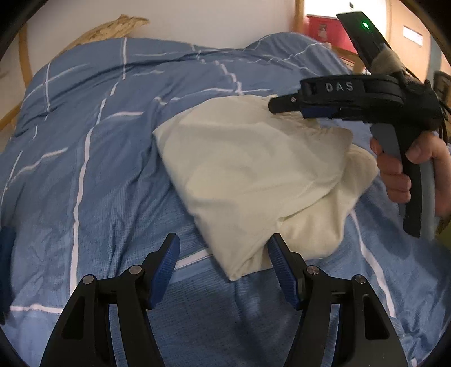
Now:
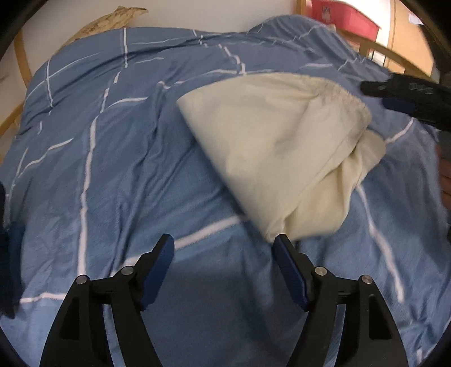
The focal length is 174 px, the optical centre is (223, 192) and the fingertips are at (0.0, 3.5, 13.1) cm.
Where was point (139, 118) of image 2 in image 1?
[135, 133]
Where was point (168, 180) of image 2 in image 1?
[161, 201]
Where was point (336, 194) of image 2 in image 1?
[330, 220]
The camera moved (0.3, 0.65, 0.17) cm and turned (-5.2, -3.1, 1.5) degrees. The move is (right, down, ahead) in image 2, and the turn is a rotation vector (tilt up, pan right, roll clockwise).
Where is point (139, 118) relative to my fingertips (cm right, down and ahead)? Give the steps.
In image 1: (135, 133)
Lens distortion: too large to triangulate
Depth by eye ≈ 22.0 cm
Right of the camera ≈ -12.4 cm
Down from the camera ≈ -11.0 cm
From the fingertips = (right, down, depth) − fingertips = (-12.4, -11.0, 22.0) − (0.0, 3.5, 13.1) = (-12.4, -14.5, 8.9) cm
Is that point where the fingertips would close? no
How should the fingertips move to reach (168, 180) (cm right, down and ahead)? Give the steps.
In image 1: (161, 201)
Lens distortion: small
Without the rotation = (161, 201) rotated by (5.2, 3.1, -1.5) degrees = (172, 187)
Parallax in y = 187 − 180 = 7 px, too small to triangulate
Depth by eye ≈ 16.3 cm
Right of the camera ≈ -5.4 cm
Down from the camera ≈ -1.1 cm
From the fingertips = (right, down, depth) − fingertips = (-5.4, -1.1, 16.3) − (0.0, 3.5, 13.1) = (-5.4, -4.6, 3.2) cm
Is that point where the fingertips would close? no
